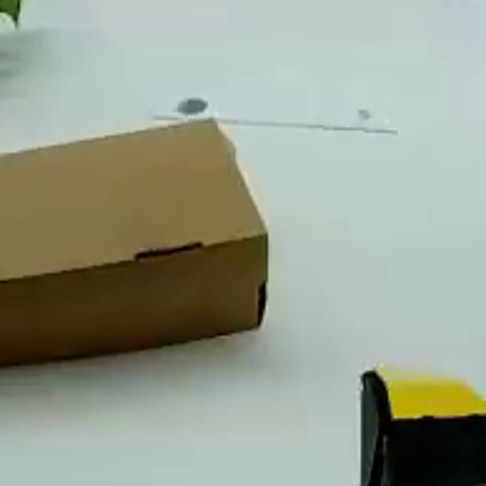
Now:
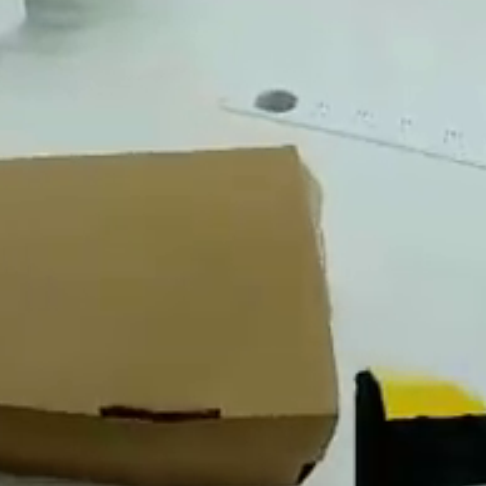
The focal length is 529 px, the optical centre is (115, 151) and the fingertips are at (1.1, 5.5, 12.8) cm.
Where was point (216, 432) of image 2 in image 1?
[197, 265]
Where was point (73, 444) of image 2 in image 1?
[101, 308]
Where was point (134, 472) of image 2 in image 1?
[132, 334]
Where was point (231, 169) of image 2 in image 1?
[168, 138]
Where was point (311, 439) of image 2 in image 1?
[256, 266]
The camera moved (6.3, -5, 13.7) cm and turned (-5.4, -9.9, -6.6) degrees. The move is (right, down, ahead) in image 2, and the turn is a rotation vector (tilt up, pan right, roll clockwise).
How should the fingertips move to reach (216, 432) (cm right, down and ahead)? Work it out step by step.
In image 1: (197, 265)
Lens distortion: too large to triangulate
Estimated depth ~ 15.9 cm
Right of the camera ~ 3.4 cm
Down from the camera ~ 9.5 cm
Offset = (right, down, depth) - fingertips = (3.4, 9.5, 15.9) - (1.1, 5.5, 12.8) = (2.3, 4.0, 3.1) cm
Between the fingers? no
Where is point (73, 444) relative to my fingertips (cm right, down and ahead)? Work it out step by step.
In image 1: (101, 308)
Lens distortion: too large to triangulate
Estimated depth ~ 18.3 cm
Right of the camera ~ -1.6 cm
Down from the camera ~ 11.4 cm
Offset = (right, down, depth) - fingertips = (-1.6, 11.4, 18.3) - (1.1, 5.5, 12.8) = (-2.7, 5.9, 5.5) cm
Between the fingers? no
